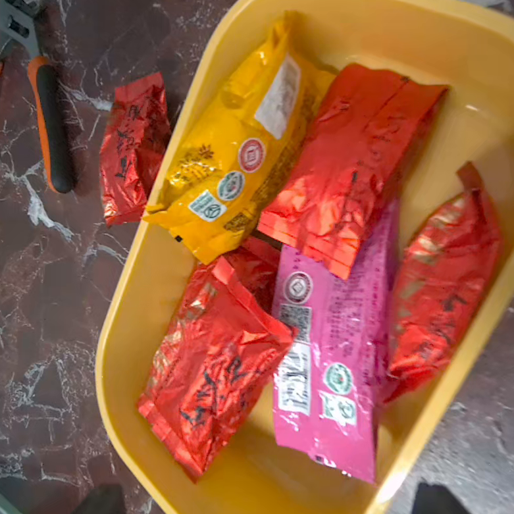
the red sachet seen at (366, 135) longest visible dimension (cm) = 10
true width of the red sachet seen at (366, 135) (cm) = 5
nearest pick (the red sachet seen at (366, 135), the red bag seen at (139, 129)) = red sachet
